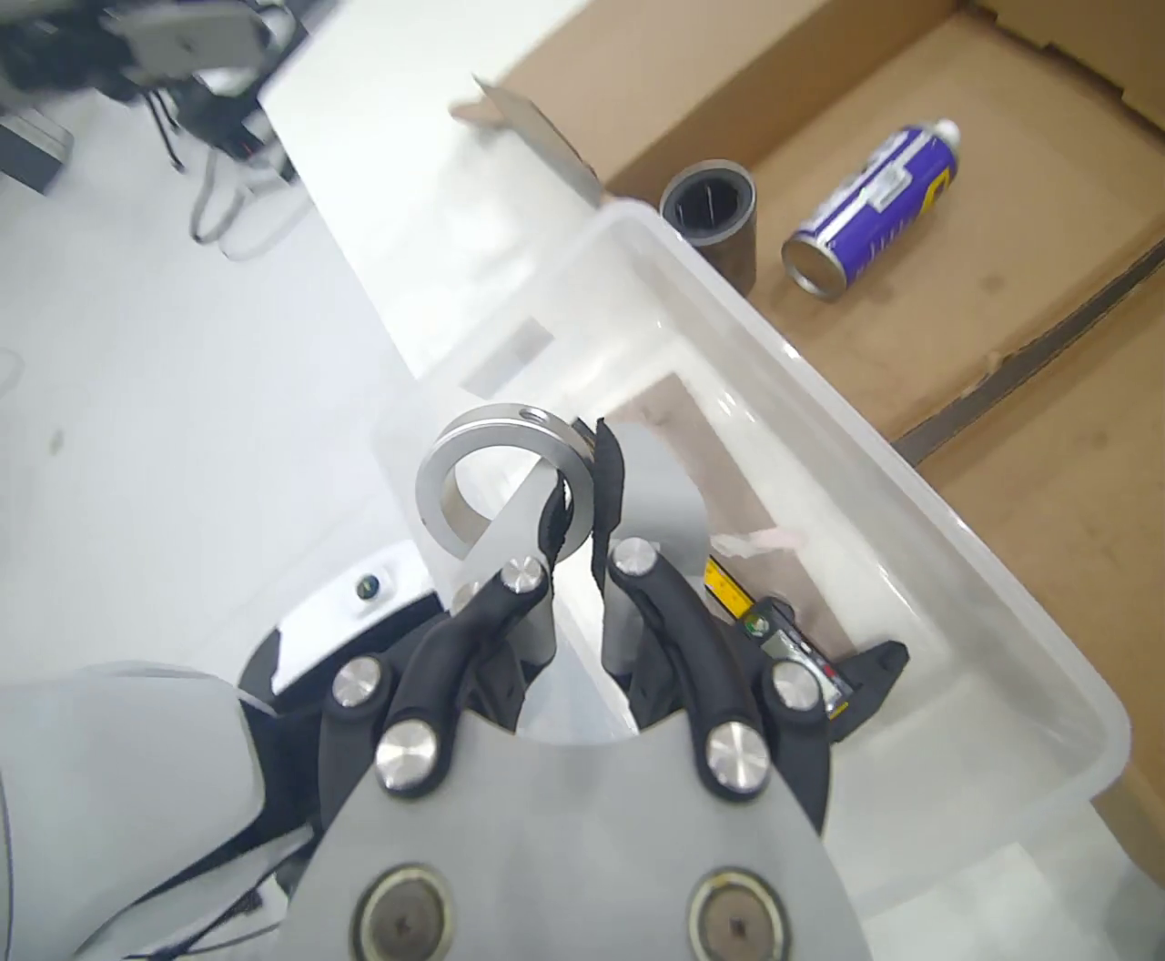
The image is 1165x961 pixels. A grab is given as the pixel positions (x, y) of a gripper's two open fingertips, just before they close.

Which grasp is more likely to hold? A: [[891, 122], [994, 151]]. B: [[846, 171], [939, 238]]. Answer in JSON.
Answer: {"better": "B", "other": "slips"}

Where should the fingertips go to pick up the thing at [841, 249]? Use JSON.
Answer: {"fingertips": [[809, 201], [912, 269]]}

